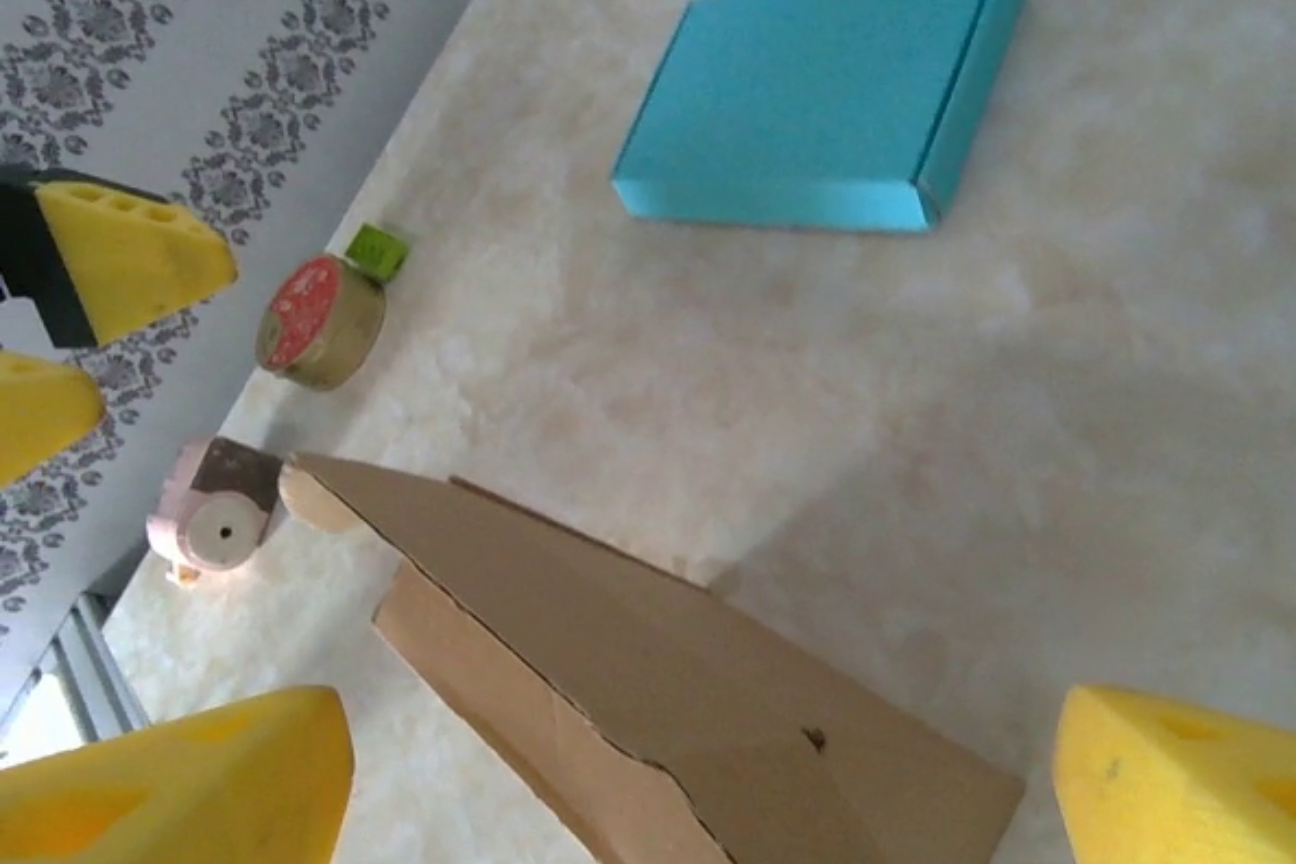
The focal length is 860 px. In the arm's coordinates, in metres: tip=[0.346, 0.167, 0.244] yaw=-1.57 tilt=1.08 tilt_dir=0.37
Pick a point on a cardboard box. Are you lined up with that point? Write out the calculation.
Cardboard box: pixel (745, 784)
Spot straight below the gripper: (1124, 829)
Offset right in the image ≈ -0.025 m
Offset up in the image ≈ 0.000 m
Image right, in the arm's axes = (cos(yaw), sin(yaw)) = (cos(-1.57), sin(-1.57)) = (0.001, -1.000)
Image up, in the arm's axes = (-sin(yaw), cos(yaw)) = (1.000, 0.001)
Move = offset right * image right + offset up * image up = -0.025 * (0.001, -1.000) + 0.000 * (1.000, 0.001) = (0.000, 0.025) m
Target = tip + move = (0.346, 0.167) + (0.000, 0.025) = (0.346, 0.192) m
Distance to move = sqrt(0.000^2 + 0.025^2) = 0.025 m
Lined up (within 0.02 m)? 0.025 >= 0.02, so no
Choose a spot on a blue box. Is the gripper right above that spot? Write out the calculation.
Blue box: pixel (812, 101)
Spot straight below the gripper: (1124, 829)
Offset right in the image ≈ -0.061 m
Offset up in the image ≈ 0.322 m
Image right, in the arm's axes = (cos(yaw), sin(yaw)) = (cos(-1.57), sin(-1.57)) = (0.001, -1.000)
Image up, in the arm's axes = (-sin(yaw), cos(yaw)) = (1.000, 0.001)
Move = offset right * image right + offset up * image up = -0.061 * (0.001, -1.000) + 0.322 * (1.000, 0.001) = (0.322, 0.061) m
Target = tip + move = (0.346, 0.167) + (0.322, 0.061) = (0.668, 0.228) m
Distance to move = sqrt(0.322^2 + 0.061^2) = 0.328 m
Lined up (within 0.02 m)? 0.328 >= 0.02, so no
